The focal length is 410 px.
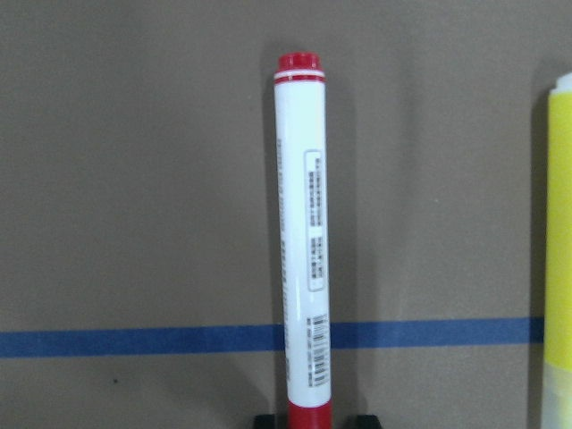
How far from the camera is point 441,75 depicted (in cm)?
13.8

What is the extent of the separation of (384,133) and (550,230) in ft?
0.21

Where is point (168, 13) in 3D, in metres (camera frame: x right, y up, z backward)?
(-0.038, 0.065, -0.134)

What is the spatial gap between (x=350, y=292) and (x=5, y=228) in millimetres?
123

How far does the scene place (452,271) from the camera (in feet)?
0.48

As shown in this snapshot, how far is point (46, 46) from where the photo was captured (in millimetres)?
135

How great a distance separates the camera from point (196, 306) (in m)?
0.15

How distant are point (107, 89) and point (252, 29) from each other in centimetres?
5.2

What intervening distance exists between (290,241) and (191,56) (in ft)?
0.23

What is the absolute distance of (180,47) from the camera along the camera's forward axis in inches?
5.34

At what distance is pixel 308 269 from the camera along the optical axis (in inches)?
5.16

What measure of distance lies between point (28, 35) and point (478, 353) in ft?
0.63

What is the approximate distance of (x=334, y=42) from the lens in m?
0.14

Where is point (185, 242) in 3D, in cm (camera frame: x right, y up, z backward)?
(-3.5, -0.9, -14.5)

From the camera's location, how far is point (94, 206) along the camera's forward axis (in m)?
0.14

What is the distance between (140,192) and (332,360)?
0.299 ft

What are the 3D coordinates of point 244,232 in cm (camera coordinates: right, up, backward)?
(-1.5, -0.6, -14.5)

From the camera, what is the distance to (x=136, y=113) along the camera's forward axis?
13.9 cm
